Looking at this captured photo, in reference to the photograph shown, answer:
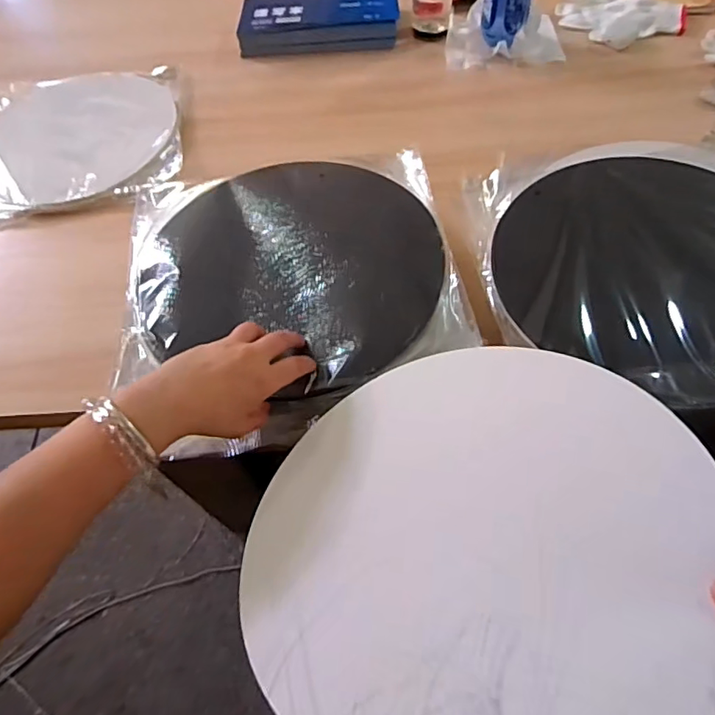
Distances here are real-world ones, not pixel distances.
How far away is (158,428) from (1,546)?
10.6cm

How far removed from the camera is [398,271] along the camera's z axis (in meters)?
0.571

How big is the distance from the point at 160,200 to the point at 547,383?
0.451 m

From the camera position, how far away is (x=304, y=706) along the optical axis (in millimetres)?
285

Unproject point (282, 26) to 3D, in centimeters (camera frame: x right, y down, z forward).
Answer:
(-12.1, -54.0, 88.4)

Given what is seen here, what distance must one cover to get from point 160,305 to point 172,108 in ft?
1.547

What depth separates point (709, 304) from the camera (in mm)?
492

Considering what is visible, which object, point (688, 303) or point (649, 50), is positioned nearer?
point (688, 303)

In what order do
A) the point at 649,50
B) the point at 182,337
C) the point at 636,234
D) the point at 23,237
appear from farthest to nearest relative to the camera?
the point at 649,50 > the point at 23,237 > the point at 636,234 > the point at 182,337

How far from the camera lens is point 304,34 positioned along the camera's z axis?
34.70 inches

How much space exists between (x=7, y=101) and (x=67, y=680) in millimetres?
1099

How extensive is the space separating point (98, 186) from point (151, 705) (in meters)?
0.996

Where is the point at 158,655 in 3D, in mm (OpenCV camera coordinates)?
(-420, 628, 1130)

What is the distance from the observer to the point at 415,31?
35.29 inches

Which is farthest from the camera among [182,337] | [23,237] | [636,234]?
[23,237]

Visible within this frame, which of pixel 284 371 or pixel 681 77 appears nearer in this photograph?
pixel 284 371

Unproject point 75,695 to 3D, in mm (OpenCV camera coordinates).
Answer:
(-575, 689, 1094)

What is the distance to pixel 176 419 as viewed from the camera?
0.370 metres

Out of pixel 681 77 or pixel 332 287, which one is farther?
pixel 681 77

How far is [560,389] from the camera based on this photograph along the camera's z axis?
1.288 ft

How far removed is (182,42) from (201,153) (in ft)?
1.137

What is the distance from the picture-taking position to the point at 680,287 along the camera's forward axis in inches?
19.88

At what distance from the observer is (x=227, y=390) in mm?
396
